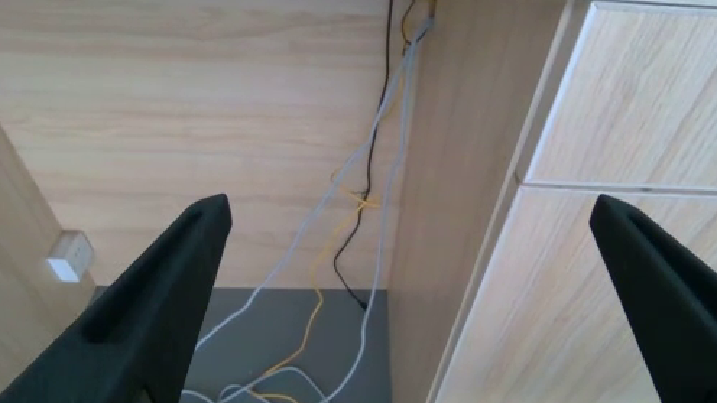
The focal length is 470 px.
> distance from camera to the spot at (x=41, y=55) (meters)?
around 0.823 meters
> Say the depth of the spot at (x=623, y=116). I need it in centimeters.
around 27.0 centimeters
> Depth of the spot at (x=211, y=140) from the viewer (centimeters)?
around 92.3 centimeters
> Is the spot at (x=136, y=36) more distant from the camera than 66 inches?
no
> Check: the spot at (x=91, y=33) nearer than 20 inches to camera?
no
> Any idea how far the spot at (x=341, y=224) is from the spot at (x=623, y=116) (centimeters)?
around 81.2 centimeters
